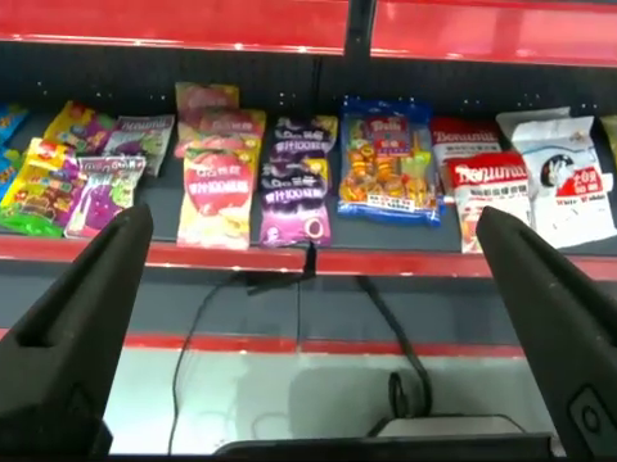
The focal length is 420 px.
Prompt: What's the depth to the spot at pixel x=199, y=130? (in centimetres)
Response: 71 cm.

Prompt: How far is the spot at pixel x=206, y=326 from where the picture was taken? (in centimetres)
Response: 97 cm.

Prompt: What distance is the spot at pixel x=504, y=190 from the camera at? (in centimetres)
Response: 67 cm.

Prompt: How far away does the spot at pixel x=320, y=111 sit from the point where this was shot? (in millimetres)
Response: 778 mm.

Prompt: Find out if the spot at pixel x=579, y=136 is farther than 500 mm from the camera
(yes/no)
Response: Yes.

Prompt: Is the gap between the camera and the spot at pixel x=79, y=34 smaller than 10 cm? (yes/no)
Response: No.

